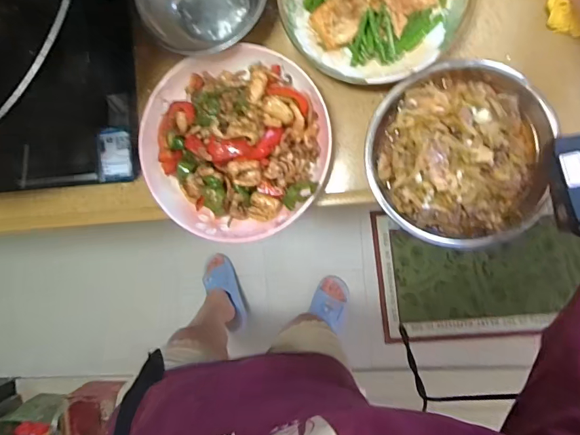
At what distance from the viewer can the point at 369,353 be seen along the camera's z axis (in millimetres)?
1179

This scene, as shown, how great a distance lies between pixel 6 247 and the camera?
1671mm

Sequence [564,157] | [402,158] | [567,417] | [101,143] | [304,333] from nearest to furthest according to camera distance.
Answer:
1. [567,417]
2. [564,157]
3. [402,158]
4. [101,143]
5. [304,333]

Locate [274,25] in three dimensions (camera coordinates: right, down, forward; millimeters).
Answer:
(-18, -221, 475)

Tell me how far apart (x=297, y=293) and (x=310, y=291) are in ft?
0.136

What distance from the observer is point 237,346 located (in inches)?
47.38

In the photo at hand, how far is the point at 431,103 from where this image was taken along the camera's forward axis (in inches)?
16.66

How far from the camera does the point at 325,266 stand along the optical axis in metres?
1.226

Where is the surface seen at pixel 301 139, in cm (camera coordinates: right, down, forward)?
(1.2, -8.4, 44.8)

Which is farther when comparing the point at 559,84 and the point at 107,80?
the point at 107,80

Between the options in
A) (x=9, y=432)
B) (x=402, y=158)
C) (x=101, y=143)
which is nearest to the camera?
(x=402, y=158)

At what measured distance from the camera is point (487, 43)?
437 millimetres

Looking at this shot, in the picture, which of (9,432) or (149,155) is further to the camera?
(9,432)

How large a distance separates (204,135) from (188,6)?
0.171 m

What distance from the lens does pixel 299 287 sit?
1233 mm

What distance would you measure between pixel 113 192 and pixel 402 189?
0.347 m

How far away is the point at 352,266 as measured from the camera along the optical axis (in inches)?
47.77

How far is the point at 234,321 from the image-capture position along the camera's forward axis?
3.998ft

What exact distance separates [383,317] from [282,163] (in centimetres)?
86.8

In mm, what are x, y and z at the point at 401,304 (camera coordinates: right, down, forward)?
(325, 253, 1206)

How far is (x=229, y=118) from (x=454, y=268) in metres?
0.929

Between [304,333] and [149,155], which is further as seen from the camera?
[304,333]

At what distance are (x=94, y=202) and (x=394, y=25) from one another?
41.1 centimetres
